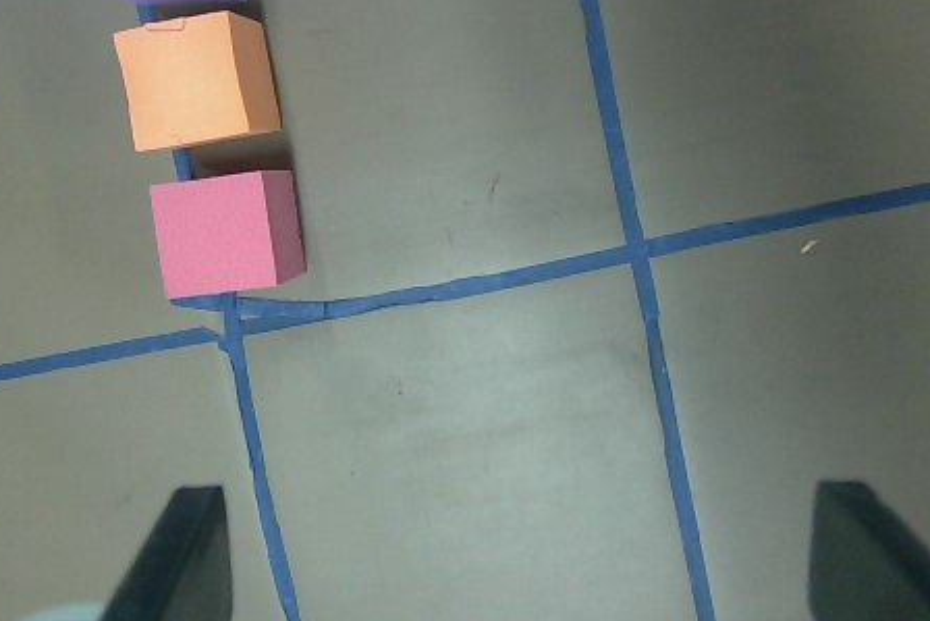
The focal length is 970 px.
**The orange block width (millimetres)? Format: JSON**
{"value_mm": 73}

